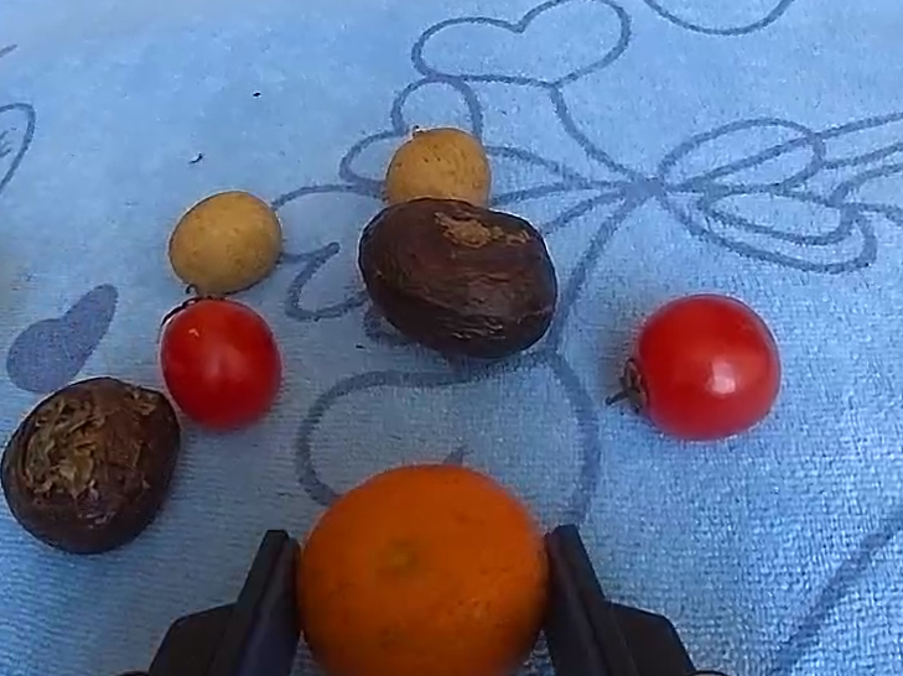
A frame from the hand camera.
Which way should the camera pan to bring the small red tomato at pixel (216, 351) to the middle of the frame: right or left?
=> left
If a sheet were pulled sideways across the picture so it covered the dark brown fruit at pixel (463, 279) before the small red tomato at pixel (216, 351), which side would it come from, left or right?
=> right
